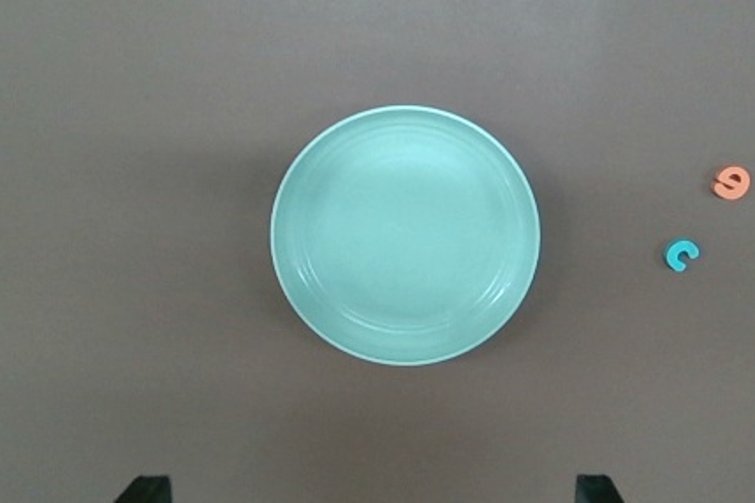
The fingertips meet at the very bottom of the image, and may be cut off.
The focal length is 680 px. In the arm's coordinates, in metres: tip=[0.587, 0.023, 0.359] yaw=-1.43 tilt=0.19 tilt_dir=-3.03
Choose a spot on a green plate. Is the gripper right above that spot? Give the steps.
Green plate: pixel (403, 229)
Going straight down, the gripper lands at: (407, 183)
Offset right in the image ≈ -0.003 m
Offset up in the image ≈ -0.035 m
Image right, in the arm's axes = (cos(yaw), sin(yaw)) = (cos(-1.43), sin(-1.43)) = (0.140, -0.990)
Image up, in the arm's axes = (-sin(yaw), cos(yaw)) = (0.990, 0.140)
Move = offset right × image right + offset up × image up = -0.003 × (0.140, -0.990) + (-0.035) × (0.990, 0.140) = (-0.035, -0.002) m
New position = tip + move = (0.587, 0.023) + (-0.035, -0.002) = (0.552, 0.021) m
Distance to move = √((-0.035)² + (-0.002)²) = 0.035 m
Lined up (within 0.02 m)? 0.035 ≥ 0.02, so no
